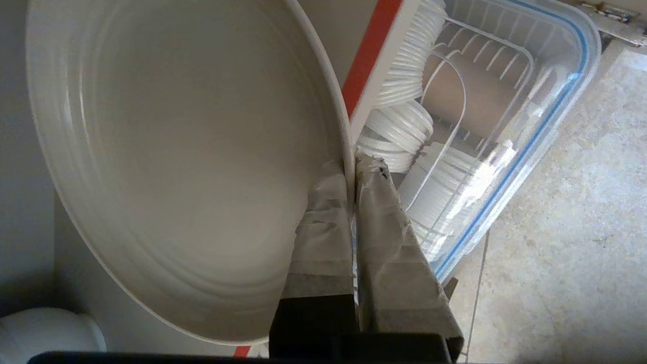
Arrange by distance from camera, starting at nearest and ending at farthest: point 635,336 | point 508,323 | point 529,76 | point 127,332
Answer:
point 529,76 → point 127,332 → point 635,336 → point 508,323

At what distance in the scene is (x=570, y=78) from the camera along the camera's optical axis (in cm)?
24.2

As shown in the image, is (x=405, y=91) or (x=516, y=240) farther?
(x=516, y=240)

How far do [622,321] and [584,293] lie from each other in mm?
60

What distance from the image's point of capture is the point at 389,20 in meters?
0.120

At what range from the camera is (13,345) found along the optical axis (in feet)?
0.926

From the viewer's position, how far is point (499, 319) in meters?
0.614

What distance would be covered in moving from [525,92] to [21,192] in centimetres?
45.4

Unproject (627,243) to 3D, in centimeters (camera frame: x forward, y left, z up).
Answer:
(48.7, -45.2, -9.2)

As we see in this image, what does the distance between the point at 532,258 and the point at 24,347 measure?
0.676 m

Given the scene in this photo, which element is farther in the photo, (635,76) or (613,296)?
(613,296)

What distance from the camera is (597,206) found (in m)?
0.498

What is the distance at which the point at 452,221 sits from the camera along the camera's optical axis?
320mm

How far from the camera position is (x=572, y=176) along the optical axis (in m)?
0.509

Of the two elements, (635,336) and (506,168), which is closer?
(506,168)

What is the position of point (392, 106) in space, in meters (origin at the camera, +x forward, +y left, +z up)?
(0.338, -0.070, 0.077)

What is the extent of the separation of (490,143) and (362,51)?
0.202 metres

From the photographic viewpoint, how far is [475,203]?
0.994 ft

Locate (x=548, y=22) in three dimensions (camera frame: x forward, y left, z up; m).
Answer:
(0.242, -0.165, 0.117)

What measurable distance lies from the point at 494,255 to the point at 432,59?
42.0cm

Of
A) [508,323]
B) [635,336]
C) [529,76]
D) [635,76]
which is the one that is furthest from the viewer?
[508,323]

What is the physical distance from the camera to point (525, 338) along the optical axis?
1.950 feet

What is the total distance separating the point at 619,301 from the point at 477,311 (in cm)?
21.6
